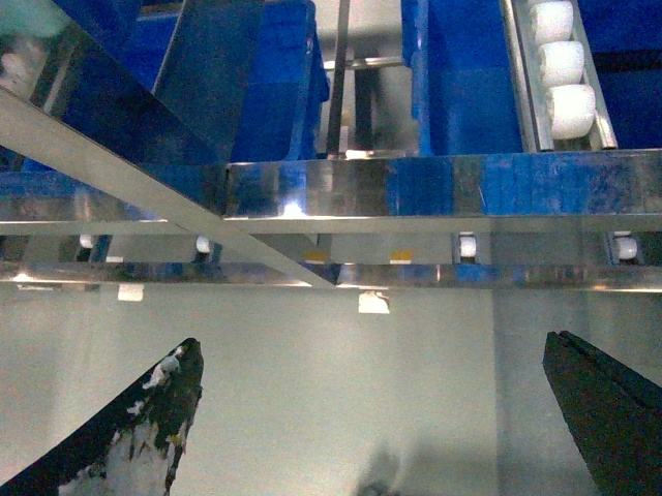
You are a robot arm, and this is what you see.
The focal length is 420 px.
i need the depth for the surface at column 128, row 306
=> approx. 36.3 inches
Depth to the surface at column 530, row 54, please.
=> approx. 9.4 inches
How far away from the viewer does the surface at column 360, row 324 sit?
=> approx. 33.0 inches
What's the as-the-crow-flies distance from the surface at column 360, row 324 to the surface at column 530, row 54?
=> approx. 25.7 inches
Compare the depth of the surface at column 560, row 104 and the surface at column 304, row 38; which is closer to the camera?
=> the surface at column 560, row 104
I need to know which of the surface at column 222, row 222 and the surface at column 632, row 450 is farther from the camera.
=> the surface at column 222, row 222
